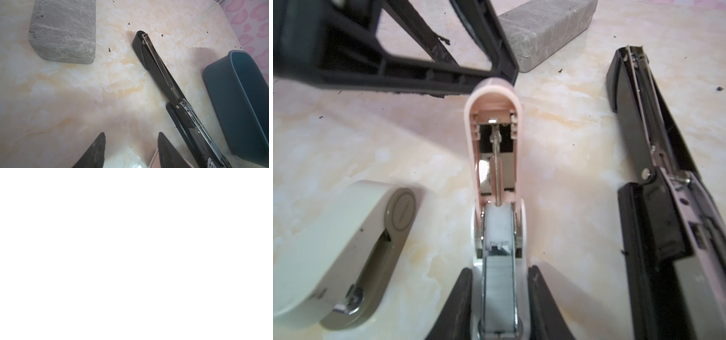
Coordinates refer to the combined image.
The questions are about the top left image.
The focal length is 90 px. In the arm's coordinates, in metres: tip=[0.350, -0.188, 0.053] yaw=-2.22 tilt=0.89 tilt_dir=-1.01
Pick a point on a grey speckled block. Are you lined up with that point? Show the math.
Grey speckled block: pixel (62, 29)
Spot straight below the gripper: (116, 133)
Gap right in the image ≈ -0.080 m
Gap up in the image ≈ 0.109 m
Image right, in the arm's axes = (cos(yaw), sin(yaw)) = (cos(-2.22), sin(-2.22)) = (-0.605, -0.797)
Image up, in the arm's axes = (-sin(yaw), cos(yaw)) = (0.797, -0.605)
Move = gap right * image right + gap up * image up = -0.080 * (-0.605, -0.797) + 0.109 * (0.797, -0.605) = (0.135, -0.002) m
Goal = tip + move = (0.350, -0.188) + (0.135, -0.002) = (0.485, -0.190) m
Distance to move = sqrt(0.135^2 + (-0.002)^2) = 0.135 m
Lined up (within 0.02 m)? 0.135 >= 0.02, so no
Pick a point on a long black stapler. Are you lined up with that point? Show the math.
Long black stapler: pixel (160, 69)
Spot straight below the gripper: (116, 133)
Gap right in the image ≈ 0.064 m
Gap up in the image ≈ 0.093 m
Image right, in the arm's axes = (cos(yaw), sin(yaw)) = (cos(-2.22), sin(-2.22)) = (-0.605, -0.797)
Image up, in the arm's axes = (-sin(yaw), cos(yaw)) = (0.797, -0.605)
Move = gap right * image right + gap up * image up = 0.064 * (-0.605, -0.797) + 0.093 * (0.797, -0.605) = (0.035, -0.107) m
Goal = tip + move = (0.350, -0.188) + (0.035, -0.107) = (0.385, -0.295) m
Distance to move = sqrt(0.035^2 + (-0.107)^2) = 0.113 m
Lined up (within 0.02 m)? 0.113 >= 0.02, so no
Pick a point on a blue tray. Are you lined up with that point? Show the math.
Blue tray: pixel (233, 102)
Spot straight below the gripper: (116, 133)
Gap right in the image ≈ 0.236 m
Gap up in the image ≈ 0.047 m
Image right, in the arm's axes = (cos(yaw), sin(yaw)) = (cos(-2.22), sin(-2.22)) = (-0.605, -0.797)
Image up, in the arm's axes = (-sin(yaw), cos(yaw)) = (0.797, -0.605)
Move = gap right * image right + gap up * image up = 0.236 * (-0.605, -0.797) + 0.047 * (0.797, -0.605) = (-0.105, -0.217) m
Goal = tip + move = (0.350, -0.188) + (-0.105, -0.217) = (0.245, -0.405) m
Distance to move = sqrt((-0.105)^2 + (-0.217)^2) = 0.241 m
Lined up (within 0.02 m)? 0.241 >= 0.02, so no
